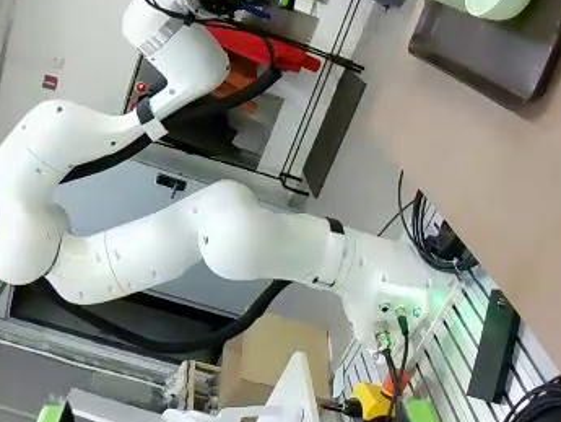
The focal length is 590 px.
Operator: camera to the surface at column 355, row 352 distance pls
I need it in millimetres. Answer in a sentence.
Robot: The surface at column 355, row 352 sits 1141 millimetres from the camera.
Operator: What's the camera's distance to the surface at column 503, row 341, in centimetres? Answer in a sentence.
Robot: From where the picture was taken, the surface at column 503, row 341 is about 72.1 centimetres away.
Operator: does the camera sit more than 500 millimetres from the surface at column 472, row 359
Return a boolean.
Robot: true
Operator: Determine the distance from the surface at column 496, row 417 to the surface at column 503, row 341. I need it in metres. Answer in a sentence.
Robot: A string stretched from the surface at column 496, row 417 to the surface at column 503, row 341 would measure 0.099 metres.
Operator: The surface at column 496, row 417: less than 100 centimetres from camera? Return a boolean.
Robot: true
